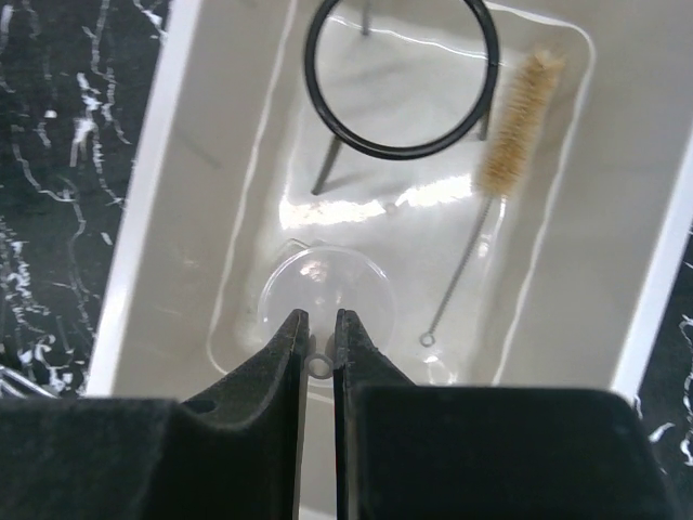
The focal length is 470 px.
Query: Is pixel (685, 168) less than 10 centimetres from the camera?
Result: no
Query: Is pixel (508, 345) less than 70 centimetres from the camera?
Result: yes
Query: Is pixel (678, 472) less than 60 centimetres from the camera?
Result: yes
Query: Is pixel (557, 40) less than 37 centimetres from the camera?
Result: yes
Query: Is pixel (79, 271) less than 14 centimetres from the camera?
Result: no
